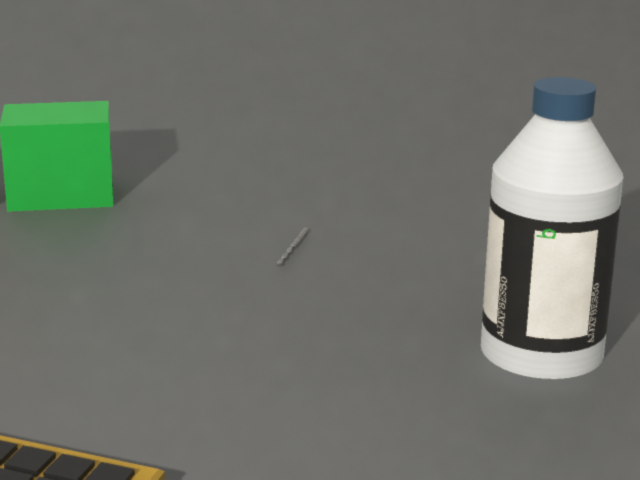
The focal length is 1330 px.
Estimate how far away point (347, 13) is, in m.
1.377
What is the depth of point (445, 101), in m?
1.105
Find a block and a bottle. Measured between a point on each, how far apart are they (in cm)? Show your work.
Block: at (57, 155), depth ~ 86.5 cm
Bottle: at (552, 239), depth ~ 64.8 cm
Gap across the image ~ 28.8 cm
Depth gap = 86.5 - 64.8 = 21.7 cm
Distance = sqrt(gap across the image**2 + depth gap**2) = sqrt(28.8**2 + 21.7**2) = 36.1 cm
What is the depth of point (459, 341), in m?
0.715
